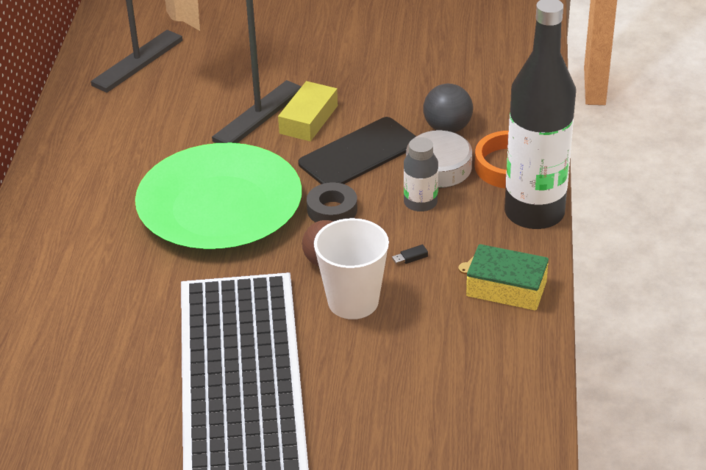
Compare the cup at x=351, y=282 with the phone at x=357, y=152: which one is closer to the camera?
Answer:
The cup
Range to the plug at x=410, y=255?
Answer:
Roughly 1.79 m
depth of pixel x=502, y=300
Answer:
Roughly 1.73 m
